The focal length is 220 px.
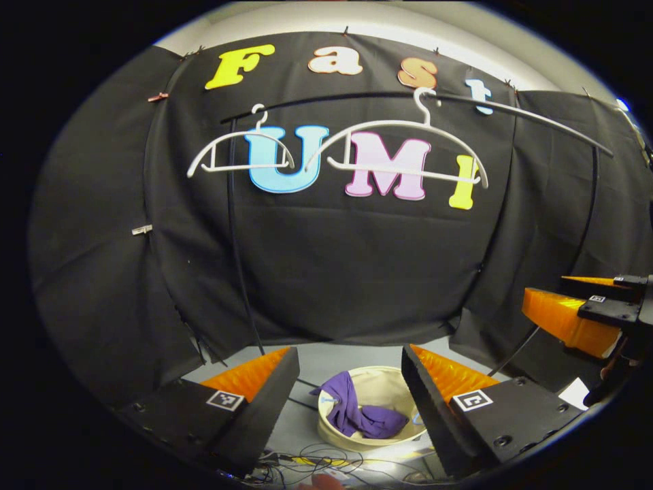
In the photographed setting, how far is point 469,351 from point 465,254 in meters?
0.847

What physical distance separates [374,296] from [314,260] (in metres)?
0.390

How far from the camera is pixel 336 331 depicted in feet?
3.826

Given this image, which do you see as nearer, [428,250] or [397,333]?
[428,250]

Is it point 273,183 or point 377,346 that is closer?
point 273,183

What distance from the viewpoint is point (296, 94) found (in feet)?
2.225

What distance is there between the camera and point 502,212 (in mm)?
933

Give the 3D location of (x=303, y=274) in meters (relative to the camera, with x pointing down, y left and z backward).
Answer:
(0.154, 0.107, -0.993)

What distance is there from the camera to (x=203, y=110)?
65.7 cm

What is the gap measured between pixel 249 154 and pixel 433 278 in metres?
1.135

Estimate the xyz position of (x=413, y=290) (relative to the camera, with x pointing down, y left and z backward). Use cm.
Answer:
(28.1, -47.2, -109.3)

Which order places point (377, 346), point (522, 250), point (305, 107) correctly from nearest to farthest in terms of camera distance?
1. point (305, 107)
2. point (522, 250)
3. point (377, 346)

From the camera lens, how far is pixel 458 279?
109.7 cm

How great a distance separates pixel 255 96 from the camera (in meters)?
0.663

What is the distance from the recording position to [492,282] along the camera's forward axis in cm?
104.3

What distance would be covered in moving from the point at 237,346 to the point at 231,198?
3.401 feet

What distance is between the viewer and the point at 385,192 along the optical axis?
0.866 meters

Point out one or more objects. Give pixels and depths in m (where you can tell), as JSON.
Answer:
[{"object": "round cream hamper", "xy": [385, 378], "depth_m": 0.663}, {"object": "dark rail", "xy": [527, 113]}]
